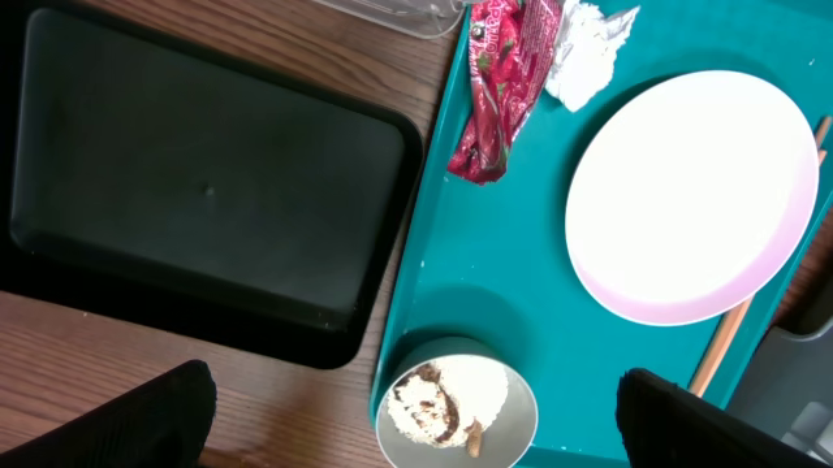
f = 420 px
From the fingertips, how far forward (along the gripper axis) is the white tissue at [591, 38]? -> 20.4 cm
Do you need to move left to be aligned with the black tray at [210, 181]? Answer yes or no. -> yes
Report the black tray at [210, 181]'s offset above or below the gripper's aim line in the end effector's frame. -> down by 2.4 cm
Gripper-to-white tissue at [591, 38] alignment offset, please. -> right by 10.3 cm / up by 6.8 cm
